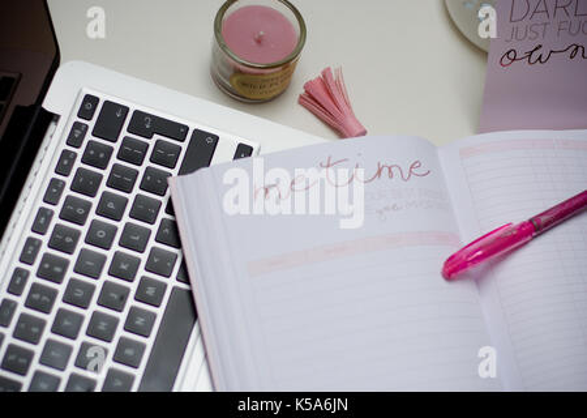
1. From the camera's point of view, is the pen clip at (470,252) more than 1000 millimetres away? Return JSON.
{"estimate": false}
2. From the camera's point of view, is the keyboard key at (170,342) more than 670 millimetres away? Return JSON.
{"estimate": false}
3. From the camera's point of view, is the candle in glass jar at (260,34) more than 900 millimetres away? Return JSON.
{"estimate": false}
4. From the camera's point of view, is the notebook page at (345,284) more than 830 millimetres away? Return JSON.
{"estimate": false}
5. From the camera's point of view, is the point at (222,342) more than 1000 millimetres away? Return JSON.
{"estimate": false}
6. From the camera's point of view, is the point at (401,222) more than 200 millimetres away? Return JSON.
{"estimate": true}
